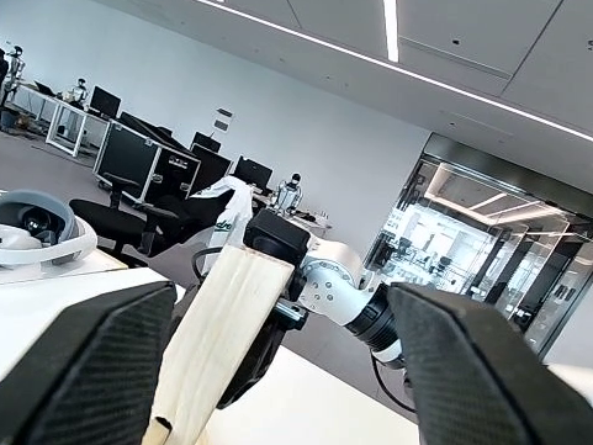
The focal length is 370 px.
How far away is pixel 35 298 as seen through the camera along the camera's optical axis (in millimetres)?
549

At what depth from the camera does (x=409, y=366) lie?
0.086 m

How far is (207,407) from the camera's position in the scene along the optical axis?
179mm

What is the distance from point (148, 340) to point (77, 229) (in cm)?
72.2

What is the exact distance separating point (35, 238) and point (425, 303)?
0.814m

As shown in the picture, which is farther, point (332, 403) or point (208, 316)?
point (332, 403)

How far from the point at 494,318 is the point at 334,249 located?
0.263m

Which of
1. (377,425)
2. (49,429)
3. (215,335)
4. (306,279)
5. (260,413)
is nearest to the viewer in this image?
(49,429)

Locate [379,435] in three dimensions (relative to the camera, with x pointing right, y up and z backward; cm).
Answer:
(13.9, -35.7, -59.6)

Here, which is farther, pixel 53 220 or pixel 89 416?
pixel 53 220

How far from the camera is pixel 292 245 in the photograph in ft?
0.806

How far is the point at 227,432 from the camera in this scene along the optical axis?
1.469ft

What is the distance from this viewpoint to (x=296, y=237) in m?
0.248

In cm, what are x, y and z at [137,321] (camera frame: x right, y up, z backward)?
(-3.2, -2.0, -7.3)

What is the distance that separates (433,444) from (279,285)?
0.122 meters

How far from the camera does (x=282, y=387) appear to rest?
607 millimetres

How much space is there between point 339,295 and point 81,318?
0.922ft

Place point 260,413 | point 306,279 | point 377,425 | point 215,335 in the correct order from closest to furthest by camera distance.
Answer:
point 215,335, point 306,279, point 260,413, point 377,425

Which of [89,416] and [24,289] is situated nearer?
[89,416]

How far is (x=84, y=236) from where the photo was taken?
700mm

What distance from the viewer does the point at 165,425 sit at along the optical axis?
0.589 feet

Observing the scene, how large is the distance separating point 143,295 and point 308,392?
0.624 m

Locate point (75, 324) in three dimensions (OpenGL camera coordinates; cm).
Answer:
(-3.9, -1.8, -6.2)
